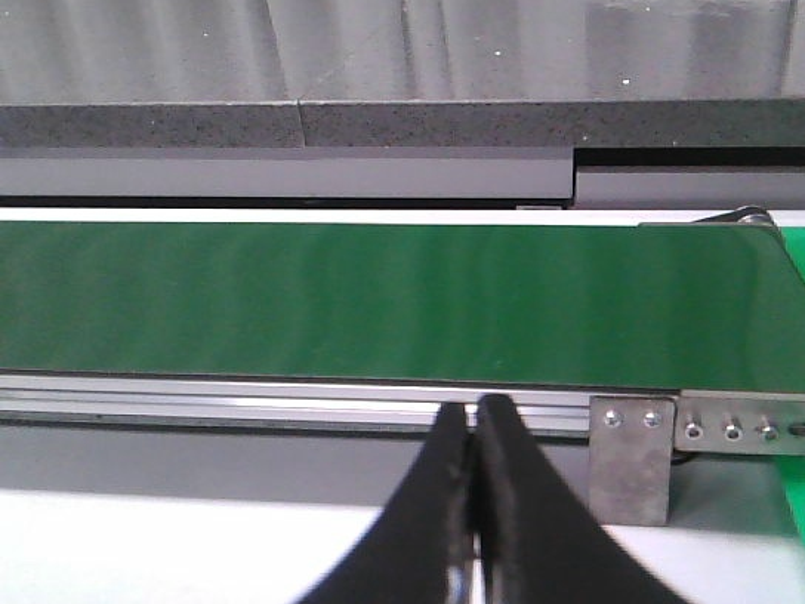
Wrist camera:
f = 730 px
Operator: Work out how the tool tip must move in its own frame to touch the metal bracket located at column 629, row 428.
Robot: right 6.2 centimeters / down 10.1 centimeters / forward 15.8 centimeters
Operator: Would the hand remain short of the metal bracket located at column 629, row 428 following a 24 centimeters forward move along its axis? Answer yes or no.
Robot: no
